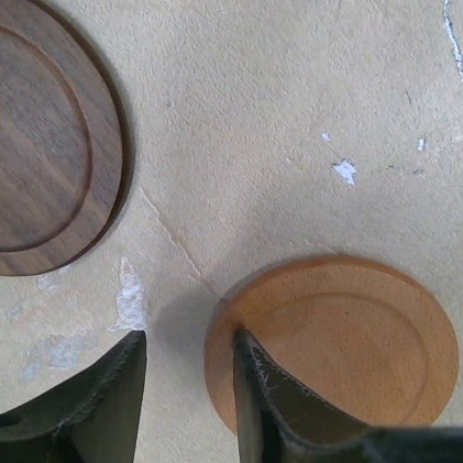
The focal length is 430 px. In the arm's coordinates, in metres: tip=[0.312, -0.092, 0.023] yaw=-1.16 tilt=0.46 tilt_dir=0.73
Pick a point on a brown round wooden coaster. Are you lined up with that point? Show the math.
Brown round wooden coaster: pixel (346, 323)
Spot straight below the gripper: (194, 324)
Error right in the picture ≈ 0.053 m
Error up in the picture ≈ 0.007 m
Picture right, in the arm's axes = (cos(yaw), sin(yaw)) = (cos(-1.16), sin(-1.16)) = (0.399, -0.917)
Picture up, in the arm's axes = (-sin(yaw), cos(yaw)) = (0.917, 0.399)
Move = error right × picture right + error up × picture up = 0.053 × (0.399, -0.917) + 0.007 × (0.917, 0.399) = (0.028, -0.046) m
New position = tip + move = (0.312, -0.092) + (0.028, -0.046) = (0.340, -0.138) m
Length of the move = √(0.028² + (-0.046)²) = 0.054 m
Lined up (within 0.02 m)? 0.054 ≥ 0.02, so no
